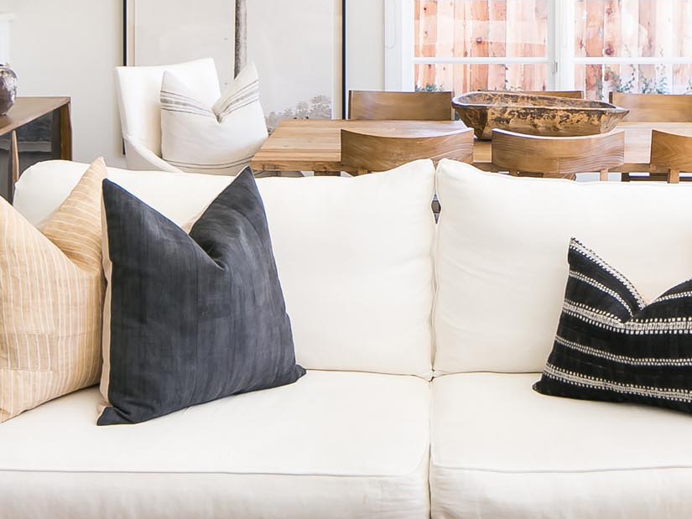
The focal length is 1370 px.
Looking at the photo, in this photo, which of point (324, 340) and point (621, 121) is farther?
point (621, 121)

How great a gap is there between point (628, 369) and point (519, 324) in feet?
1.21

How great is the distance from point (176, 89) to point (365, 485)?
335 cm

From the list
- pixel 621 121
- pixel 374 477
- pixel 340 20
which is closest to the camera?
pixel 374 477

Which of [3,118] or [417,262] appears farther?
[3,118]

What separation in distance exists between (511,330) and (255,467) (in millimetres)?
797

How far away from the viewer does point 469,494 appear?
2.60 metres

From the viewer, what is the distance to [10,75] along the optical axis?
6.12 m

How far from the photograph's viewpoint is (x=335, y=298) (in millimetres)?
3210

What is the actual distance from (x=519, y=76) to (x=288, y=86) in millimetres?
1254

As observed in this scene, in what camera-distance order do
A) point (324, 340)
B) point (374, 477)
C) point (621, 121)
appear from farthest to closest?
point (621, 121), point (324, 340), point (374, 477)

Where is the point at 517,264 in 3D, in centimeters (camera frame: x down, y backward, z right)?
(1, -316, 40)

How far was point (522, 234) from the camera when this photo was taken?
3.17m

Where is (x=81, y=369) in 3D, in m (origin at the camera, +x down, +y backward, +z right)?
(0.23, -2.97, -0.56)

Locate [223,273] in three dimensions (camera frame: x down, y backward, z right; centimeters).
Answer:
(3, -290, -25)

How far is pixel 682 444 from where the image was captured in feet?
8.72

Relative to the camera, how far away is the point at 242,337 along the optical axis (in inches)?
115

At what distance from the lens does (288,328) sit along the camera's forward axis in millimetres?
3097

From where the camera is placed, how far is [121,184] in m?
3.25

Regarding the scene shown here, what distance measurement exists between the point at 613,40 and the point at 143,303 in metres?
5.00

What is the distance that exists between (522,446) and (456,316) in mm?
583

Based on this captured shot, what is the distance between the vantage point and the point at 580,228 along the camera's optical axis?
125 inches
